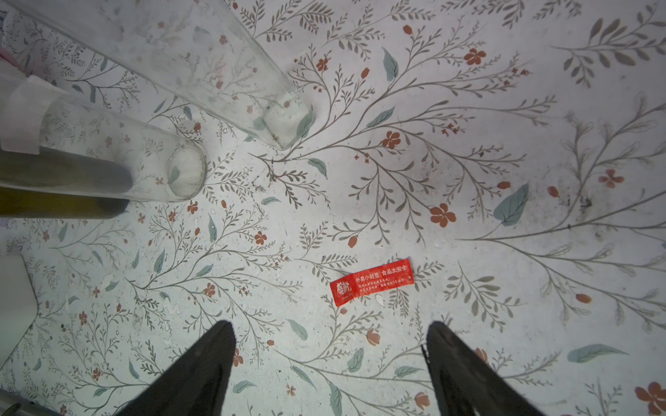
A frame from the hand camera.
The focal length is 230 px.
how far forward must the claw go to be level with the red label

98 millimeters

I'm aiming for the red label: left or right from here?

Right

